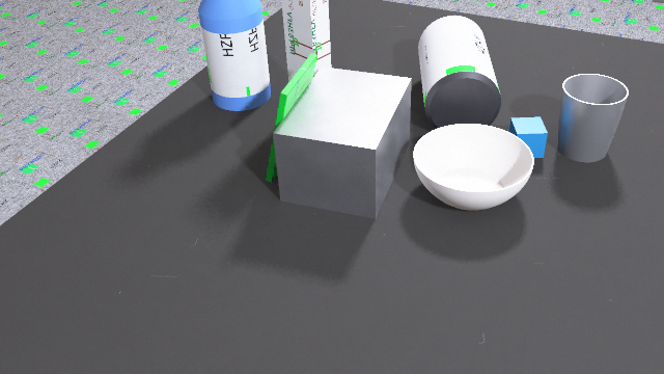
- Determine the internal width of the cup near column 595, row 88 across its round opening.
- Around 1.9 inches.
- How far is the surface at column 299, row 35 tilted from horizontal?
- Around 90°.
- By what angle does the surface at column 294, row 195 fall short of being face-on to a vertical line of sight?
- Around 90°.
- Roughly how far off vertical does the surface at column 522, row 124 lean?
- Around 90°.
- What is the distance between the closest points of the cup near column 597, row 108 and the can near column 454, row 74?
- Around 1.9 inches.
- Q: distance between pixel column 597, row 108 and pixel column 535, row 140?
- Around 2.2 inches.
